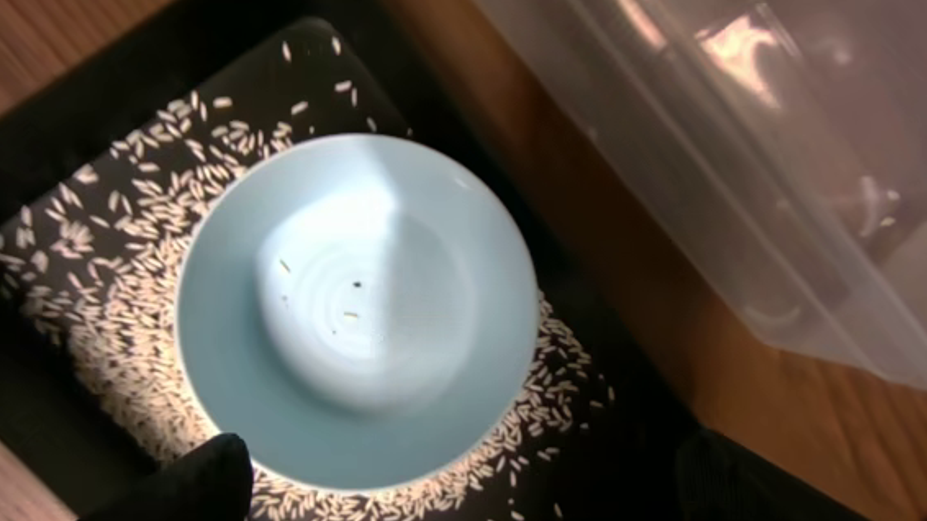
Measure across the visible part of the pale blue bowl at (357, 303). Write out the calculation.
Real size ≈ 12.6 cm
Edges: (232, 187), (482, 437)
Size in the image = sqrt((482 - 232)^2 + (437 - 187)^2) = 354 px
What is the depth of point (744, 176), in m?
0.17
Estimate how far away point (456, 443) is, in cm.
19.4
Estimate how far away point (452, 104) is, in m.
0.23
